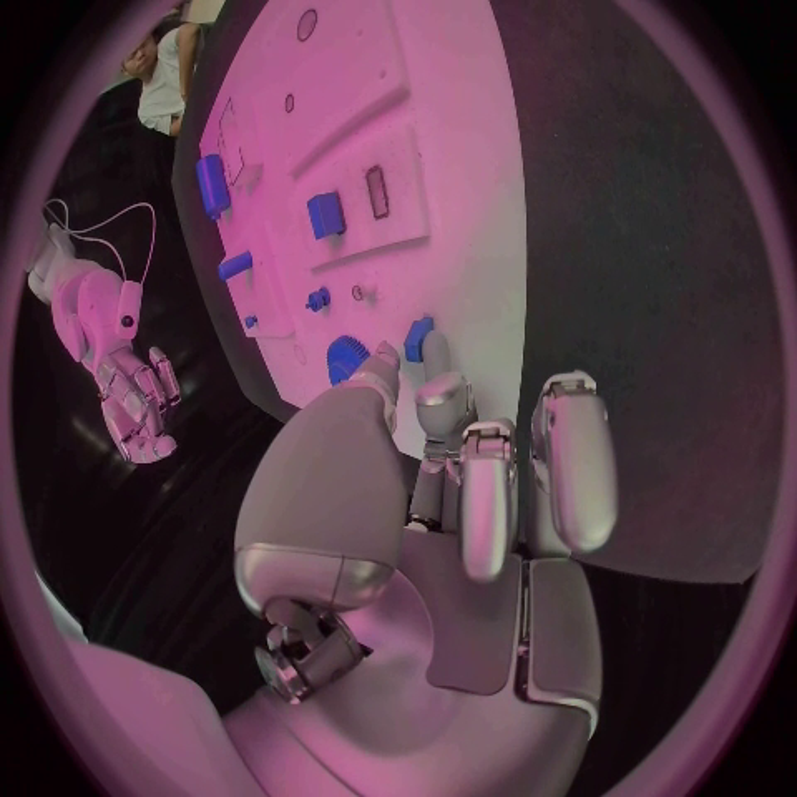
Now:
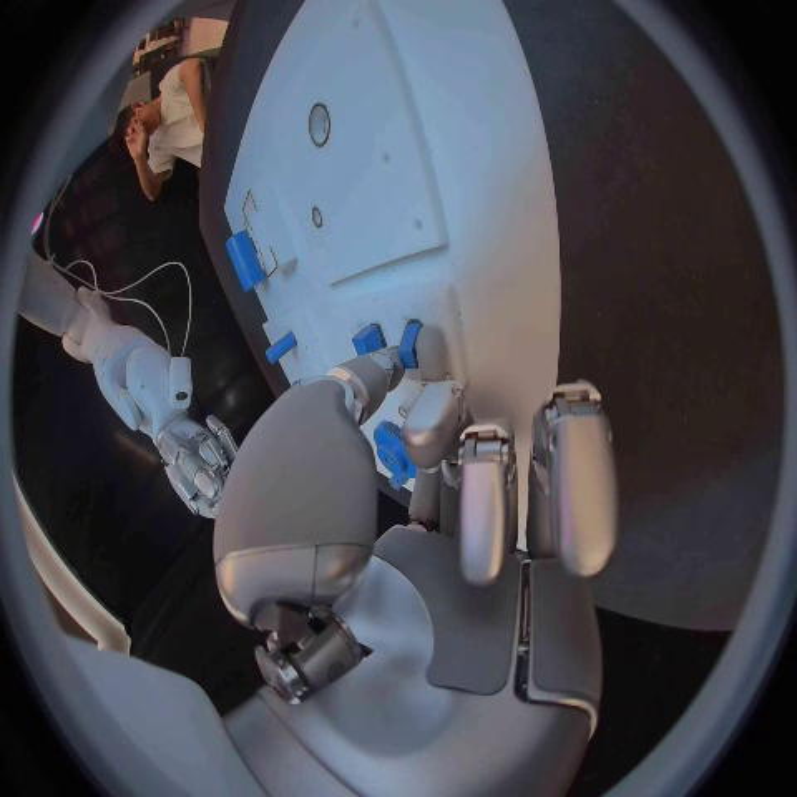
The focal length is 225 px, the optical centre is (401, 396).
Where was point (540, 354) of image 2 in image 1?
[507, 179]
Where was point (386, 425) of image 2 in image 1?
[338, 338]
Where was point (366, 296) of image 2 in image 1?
[326, 168]
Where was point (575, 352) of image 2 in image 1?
[544, 173]
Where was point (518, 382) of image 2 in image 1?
[487, 219]
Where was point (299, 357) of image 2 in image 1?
[254, 280]
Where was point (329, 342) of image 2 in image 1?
[285, 250]
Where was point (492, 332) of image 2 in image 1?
[454, 166]
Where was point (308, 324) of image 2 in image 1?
[265, 237]
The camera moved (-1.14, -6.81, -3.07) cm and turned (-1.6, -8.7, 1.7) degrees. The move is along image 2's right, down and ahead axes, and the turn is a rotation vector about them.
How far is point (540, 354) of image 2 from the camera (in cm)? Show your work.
Same point in image 1: (507, 179)
Lens distortion: too large to triangulate
Estimated depth ≈ 10.0 cm
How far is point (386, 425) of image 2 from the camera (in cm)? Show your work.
Same point in image 1: (338, 338)
Lens distortion: too large to triangulate
Estimated depth ≈ 22.4 cm
